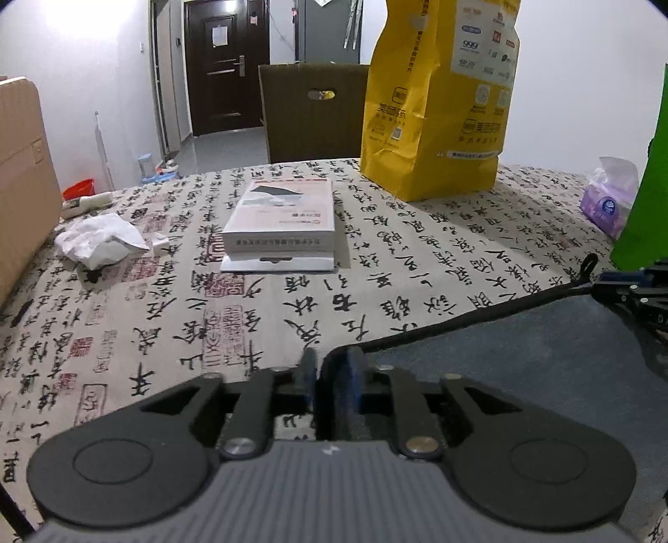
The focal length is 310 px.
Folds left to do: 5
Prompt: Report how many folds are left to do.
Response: There are 5 folds left to do.

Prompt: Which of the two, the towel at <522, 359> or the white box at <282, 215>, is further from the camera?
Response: the white box

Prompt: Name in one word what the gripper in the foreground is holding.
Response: Cloth

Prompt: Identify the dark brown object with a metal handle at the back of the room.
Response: It is a door.

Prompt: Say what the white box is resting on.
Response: The white box is on a table covered with a writing pattern.

